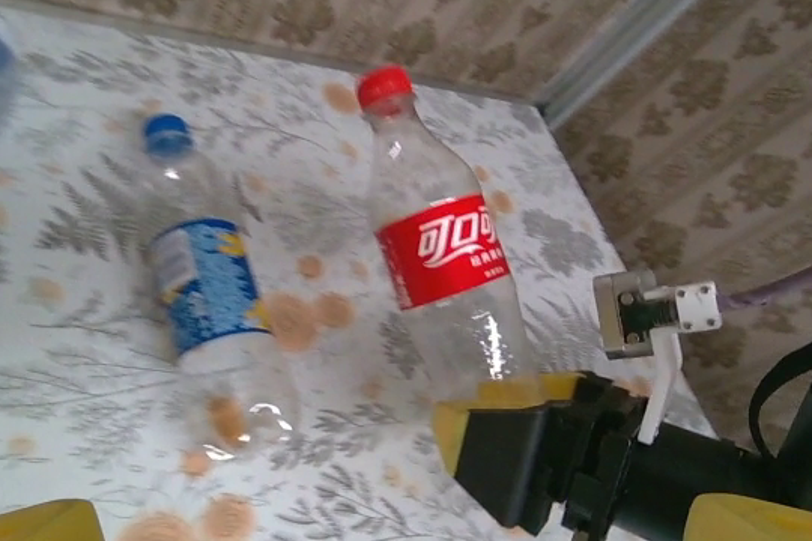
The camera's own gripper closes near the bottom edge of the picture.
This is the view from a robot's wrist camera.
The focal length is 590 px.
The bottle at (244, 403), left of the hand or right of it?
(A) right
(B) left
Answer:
(B) left
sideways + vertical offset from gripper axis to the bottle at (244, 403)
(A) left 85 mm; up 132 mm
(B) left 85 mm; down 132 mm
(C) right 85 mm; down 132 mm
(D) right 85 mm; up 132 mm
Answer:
(B) left 85 mm; down 132 mm
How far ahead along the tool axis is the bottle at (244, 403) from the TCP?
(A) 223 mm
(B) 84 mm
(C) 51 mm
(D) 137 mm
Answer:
(A) 223 mm
